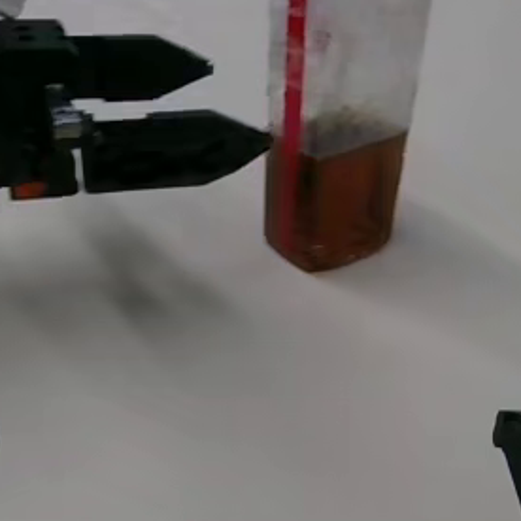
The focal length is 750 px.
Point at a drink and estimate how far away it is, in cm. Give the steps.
Location: (336, 216)
Edges: (267, 201), (395, 201)
Span in the image = 395 - 267 = 128 px
True span ≈ 6.1 cm
Distance from the camera = focal length × true span / span in the image = 750 × 6.1 / 128 = 35.7 cm
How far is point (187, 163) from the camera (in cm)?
29.9
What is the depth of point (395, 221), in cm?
38.1
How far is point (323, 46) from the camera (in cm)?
28.8
